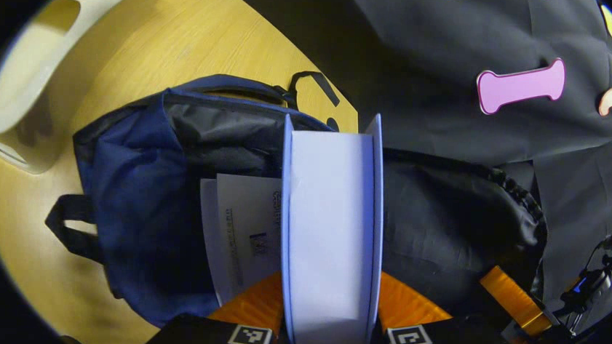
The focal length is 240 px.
What distance separates the pale lilac-blue paperback book at <332, 252> from the camera? Report lengths in mm. about 93 mm
Which one is farther, camera-wise: point <332, 325> or point <204, 253>? point <204, 253>
What's the camera depth reading for point <172, 161>? Report lengths in mm. about 184 mm
Point <183, 52> closer than point <243, 22>? Yes or no? yes
Which is nearer in depth, point <303, 225> or point <132, 177>? point <303, 225>
